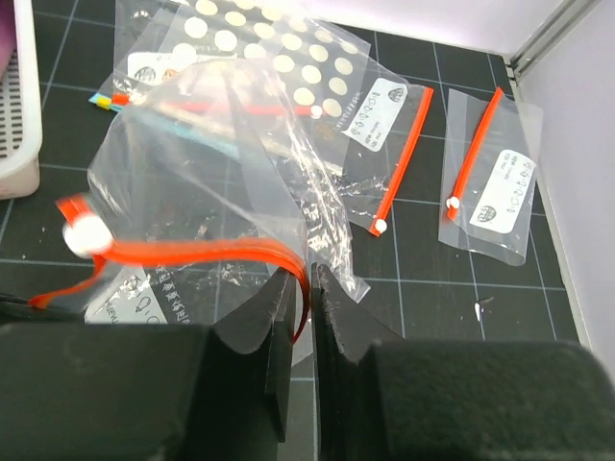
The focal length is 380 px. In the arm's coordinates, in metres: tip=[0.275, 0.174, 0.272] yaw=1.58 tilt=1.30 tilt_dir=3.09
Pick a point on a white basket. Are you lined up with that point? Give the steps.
White basket: pixel (22, 170)
Where the gripper would land if it went straight down: (257, 349)
Gap right in the image ≈ -0.200 m
Gap up in the image ≈ 0.118 m
Image right, in the arm's axes = (cos(yaw), sin(yaw)) = (cos(1.58), sin(1.58)) = (-0.009, 1.000)
Image up, in the arm's axes = (-sin(yaw), cos(yaw)) = (-1.000, -0.009)
Move = gap right · image right + gap up · image up = -0.200 · (-0.009, 1.000) + 0.118 · (-1.000, -0.009) = (-0.116, -0.201) m
Target = tip + move = (0.275, 0.174) + (-0.116, -0.201) = (0.159, -0.027) m
Length of the move = √((-0.116)² + (-0.201)²) = 0.232 m
Lined up (within 0.02 m)? 0.232 ≥ 0.02, so no
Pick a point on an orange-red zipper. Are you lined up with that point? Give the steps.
Orange-red zipper: pixel (413, 138)
Where the gripper would land if it went straight down: (257, 349)
Gap right in the image ≈ 0.196 m
Gap up in the image ≈ 0.281 m
Image right, in the arm's axes = (cos(yaw), sin(yaw)) = (cos(1.58), sin(1.58)) = (-0.009, 1.000)
Image up, in the arm's axes = (-sin(yaw), cos(yaw)) = (-1.000, -0.009)
Move = gap right · image right + gap up · image up = 0.196 · (-0.009, 1.000) + 0.281 · (-1.000, -0.009) = (-0.283, 0.193) m
Target = tip + move = (0.275, 0.174) + (-0.283, 0.193) = (-0.008, 0.367) m
Length of the move = √((-0.283)² + 0.193²) = 0.343 m
Lined up (within 0.02 m)? 0.343 ≥ 0.02, so no
